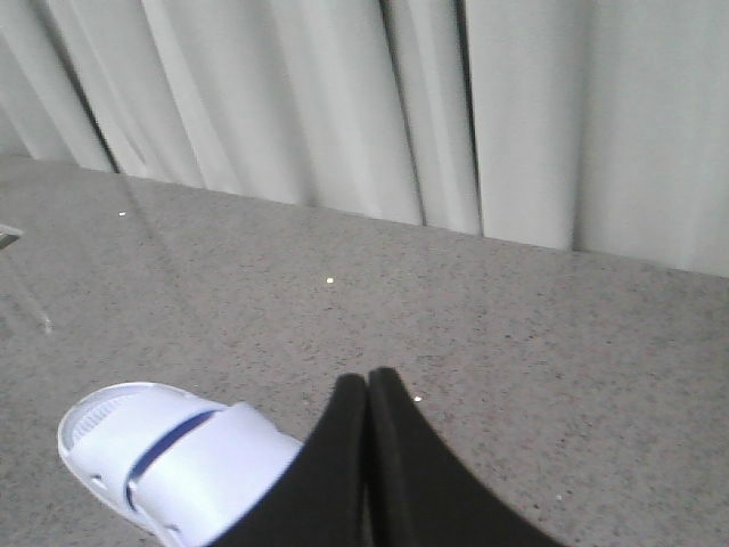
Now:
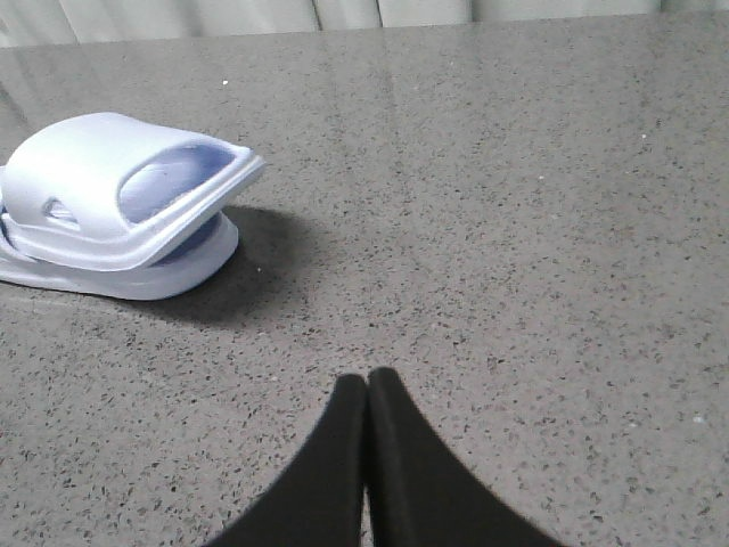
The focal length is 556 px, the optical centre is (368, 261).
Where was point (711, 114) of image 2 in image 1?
out of view
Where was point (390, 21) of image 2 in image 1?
[491, 228]
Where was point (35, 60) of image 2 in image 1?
[168, 205]
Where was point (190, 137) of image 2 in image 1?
hidden
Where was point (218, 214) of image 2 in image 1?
hidden
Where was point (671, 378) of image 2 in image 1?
out of view
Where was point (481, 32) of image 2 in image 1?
[580, 268]
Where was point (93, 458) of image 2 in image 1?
out of view
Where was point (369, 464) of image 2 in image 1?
on the gripper
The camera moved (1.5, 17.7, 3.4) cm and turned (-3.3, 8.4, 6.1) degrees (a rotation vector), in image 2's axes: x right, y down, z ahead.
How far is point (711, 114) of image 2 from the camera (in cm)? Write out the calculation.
Same point in image 1: out of view, so can't triangulate
Depth ~ 36.5 cm
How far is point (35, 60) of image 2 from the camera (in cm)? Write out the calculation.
Same point in image 1: (168, 205)
Lens distortion: small
Without the rotation = (168, 205) rotated by (3.3, -8.4, -6.1) degrees = (61, 195)
Parallax in y = 195 - 60 = 135 px
Pixels from centre = 195 - 261 = -66 px
Depth = (focal length * move down - pixels from centre * move ahead) / parallax = (556 * 17.7 - (-66) * 3.4) / 135 = (9841.2 - (-224.4)) / 135 = 10065.6 / 135 = 74.6 cm
